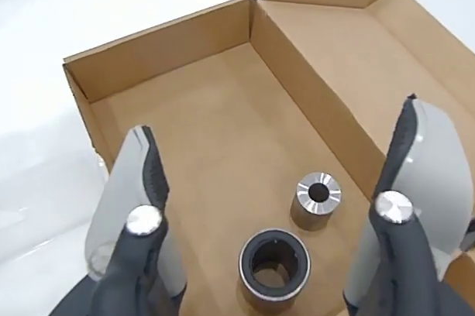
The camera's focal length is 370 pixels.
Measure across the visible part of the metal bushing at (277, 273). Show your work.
Actual size ≈ 5.0 cm
Endpoints: (242, 247), (300, 290)
Size in pixels = √((300 - 242)² + (290 - 247)²) = 72 px
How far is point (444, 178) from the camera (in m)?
0.096
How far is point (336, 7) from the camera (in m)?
0.495
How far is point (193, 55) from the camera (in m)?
0.432
